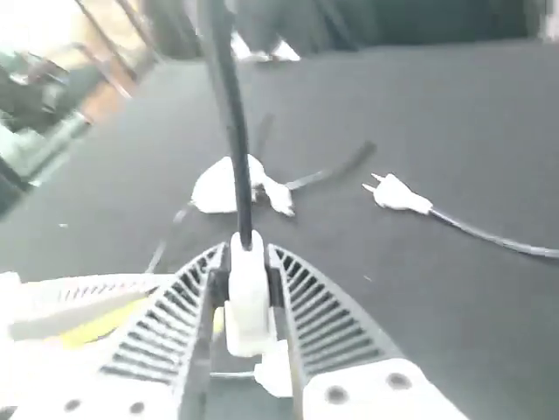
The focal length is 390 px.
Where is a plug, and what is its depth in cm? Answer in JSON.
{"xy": [393, 194], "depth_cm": 31.0}
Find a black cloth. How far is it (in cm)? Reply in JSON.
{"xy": [460, 120], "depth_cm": 33.7}
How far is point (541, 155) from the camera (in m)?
0.287
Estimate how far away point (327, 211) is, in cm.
32.9
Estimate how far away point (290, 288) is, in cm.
11.1
